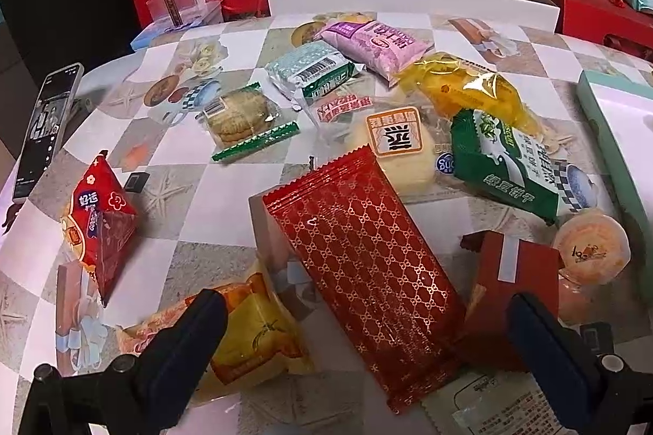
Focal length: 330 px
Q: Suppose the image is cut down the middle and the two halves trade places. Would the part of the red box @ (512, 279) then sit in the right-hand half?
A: No
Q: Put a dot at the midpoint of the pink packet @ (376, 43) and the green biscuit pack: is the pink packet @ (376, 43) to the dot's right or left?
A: Left
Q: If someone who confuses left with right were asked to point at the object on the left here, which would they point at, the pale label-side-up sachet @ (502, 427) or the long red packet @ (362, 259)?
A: The pale label-side-up sachet
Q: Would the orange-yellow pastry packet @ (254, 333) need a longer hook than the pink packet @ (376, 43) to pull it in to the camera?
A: No
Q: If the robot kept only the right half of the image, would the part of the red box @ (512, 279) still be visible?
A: Yes
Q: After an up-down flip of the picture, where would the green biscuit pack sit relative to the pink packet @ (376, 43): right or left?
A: Right
